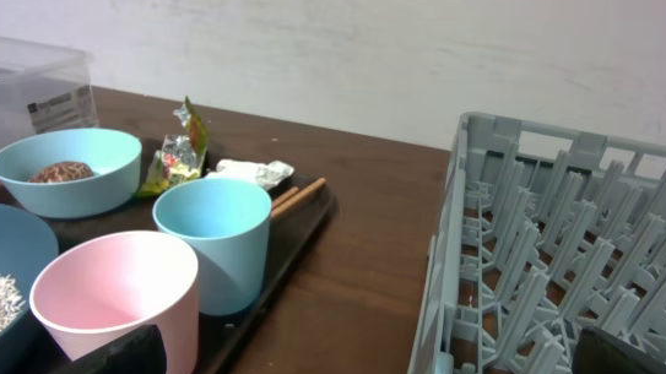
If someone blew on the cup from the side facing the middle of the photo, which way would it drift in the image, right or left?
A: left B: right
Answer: A: left
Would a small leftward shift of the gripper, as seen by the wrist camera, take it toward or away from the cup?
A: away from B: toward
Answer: B: toward
